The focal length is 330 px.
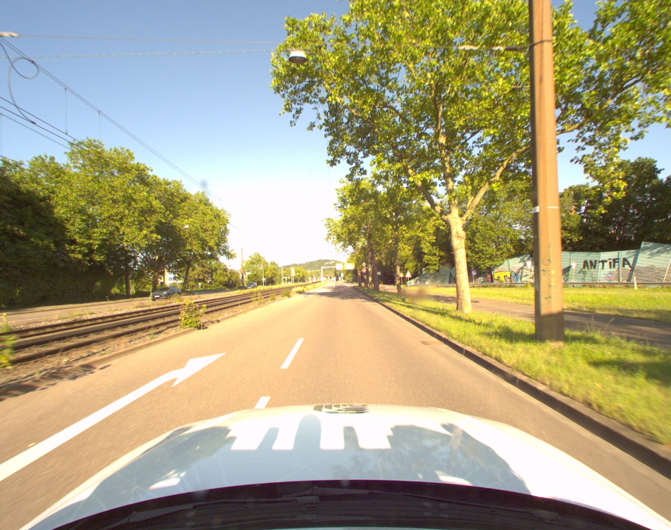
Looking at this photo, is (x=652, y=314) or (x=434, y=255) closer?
(x=652, y=314)

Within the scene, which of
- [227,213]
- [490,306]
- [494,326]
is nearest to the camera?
[494,326]

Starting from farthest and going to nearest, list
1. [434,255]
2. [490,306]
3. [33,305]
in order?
1. [434,255]
2. [33,305]
3. [490,306]

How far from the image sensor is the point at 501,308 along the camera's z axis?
15817 mm

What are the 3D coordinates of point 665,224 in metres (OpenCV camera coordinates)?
(33.84, -4.10, 34.22)

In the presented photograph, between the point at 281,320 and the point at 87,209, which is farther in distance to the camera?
the point at 87,209

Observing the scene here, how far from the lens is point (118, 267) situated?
41140 mm

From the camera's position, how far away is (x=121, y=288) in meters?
54.5

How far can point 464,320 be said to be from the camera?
32.5ft

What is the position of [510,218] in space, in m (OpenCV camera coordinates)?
(24.71, -6.37, 47.31)

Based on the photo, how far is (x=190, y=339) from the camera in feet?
28.3

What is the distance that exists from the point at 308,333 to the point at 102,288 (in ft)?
129

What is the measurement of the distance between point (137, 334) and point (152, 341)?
301cm

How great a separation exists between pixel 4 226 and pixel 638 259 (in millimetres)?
59941

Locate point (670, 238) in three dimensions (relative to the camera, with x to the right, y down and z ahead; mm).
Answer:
(33166, -2562, 33025)

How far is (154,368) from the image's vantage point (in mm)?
5842

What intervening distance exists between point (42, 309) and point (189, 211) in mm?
29586

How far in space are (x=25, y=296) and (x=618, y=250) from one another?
6295cm

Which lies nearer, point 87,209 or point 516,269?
point 87,209

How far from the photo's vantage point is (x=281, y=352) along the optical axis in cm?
699

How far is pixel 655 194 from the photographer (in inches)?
1472

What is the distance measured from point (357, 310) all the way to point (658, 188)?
42.4 m

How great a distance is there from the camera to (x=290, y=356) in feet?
21.9
